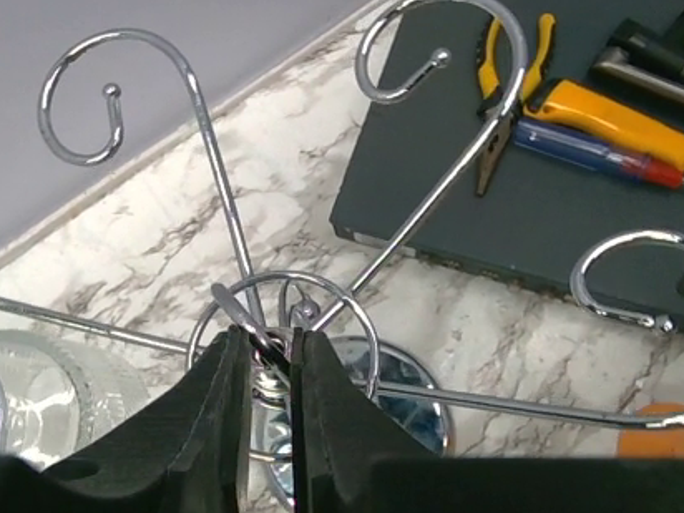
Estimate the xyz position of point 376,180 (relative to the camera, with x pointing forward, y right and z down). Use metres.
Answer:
(0.510, 0.026, -0.059)

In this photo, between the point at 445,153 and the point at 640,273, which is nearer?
the point at 640,273

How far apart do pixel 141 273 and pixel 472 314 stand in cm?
27.8

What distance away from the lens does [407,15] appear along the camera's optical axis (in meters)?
0.555

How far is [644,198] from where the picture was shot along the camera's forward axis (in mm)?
483

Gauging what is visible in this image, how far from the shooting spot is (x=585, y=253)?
18.56 inches

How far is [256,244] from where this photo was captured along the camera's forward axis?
550 millimetres

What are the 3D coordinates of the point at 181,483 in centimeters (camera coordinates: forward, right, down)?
(7.1, -1.8, 2.5)

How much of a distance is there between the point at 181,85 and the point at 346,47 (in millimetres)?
156

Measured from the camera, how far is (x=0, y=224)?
559mm

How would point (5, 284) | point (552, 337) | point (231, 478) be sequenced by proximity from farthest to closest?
point (5, 284)
point (552, 337)
point (231, 478)

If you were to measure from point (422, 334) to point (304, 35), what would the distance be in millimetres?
299

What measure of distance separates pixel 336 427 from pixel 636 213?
0.450m

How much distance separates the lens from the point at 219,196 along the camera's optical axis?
56.9 centimetres

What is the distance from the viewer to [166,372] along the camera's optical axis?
0.522 m

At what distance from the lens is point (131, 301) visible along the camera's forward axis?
54.5 cm

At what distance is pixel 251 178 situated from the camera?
0.571 metres

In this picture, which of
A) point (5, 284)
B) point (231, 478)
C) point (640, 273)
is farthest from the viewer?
point (5, 284)

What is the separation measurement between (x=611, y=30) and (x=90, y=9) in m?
0.400

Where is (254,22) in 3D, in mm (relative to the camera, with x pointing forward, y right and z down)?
(559, -76, -202)

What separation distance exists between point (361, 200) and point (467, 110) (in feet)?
0.365

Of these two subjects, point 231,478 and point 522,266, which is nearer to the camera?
point 231,478
